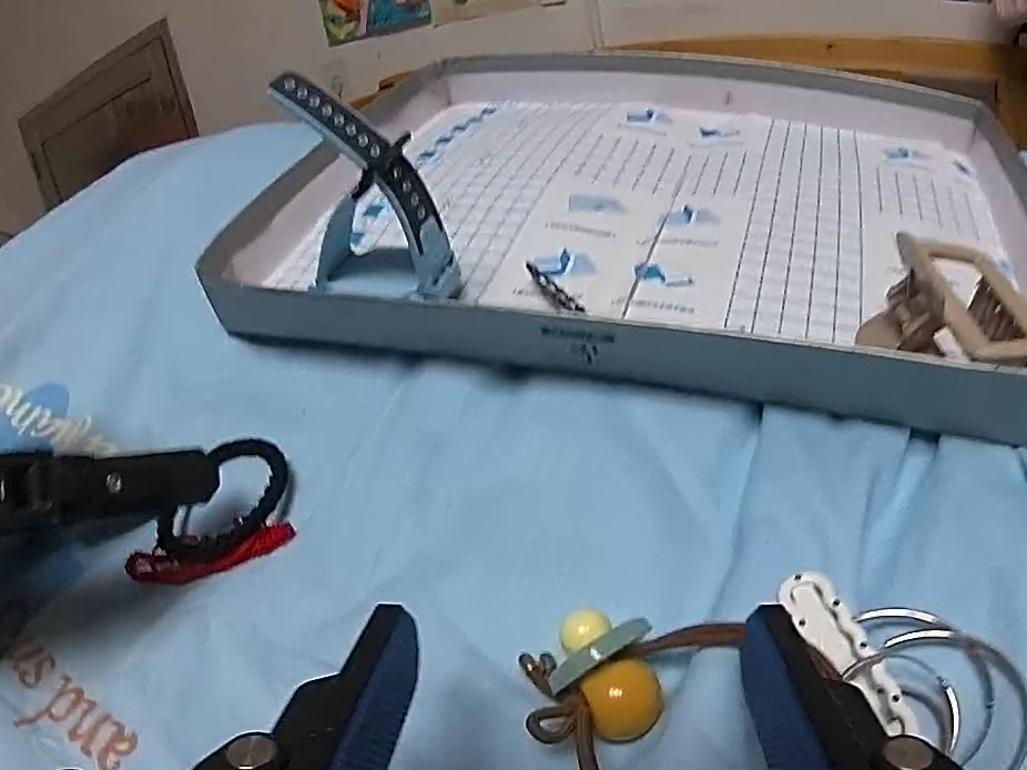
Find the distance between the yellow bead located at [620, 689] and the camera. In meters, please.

Looks like 0.13 meters.

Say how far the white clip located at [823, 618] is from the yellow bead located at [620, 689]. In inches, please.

Somewhere around 2 inches.

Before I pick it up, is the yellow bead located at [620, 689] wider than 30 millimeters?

nope

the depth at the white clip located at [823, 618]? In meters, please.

0.14 meters or so.

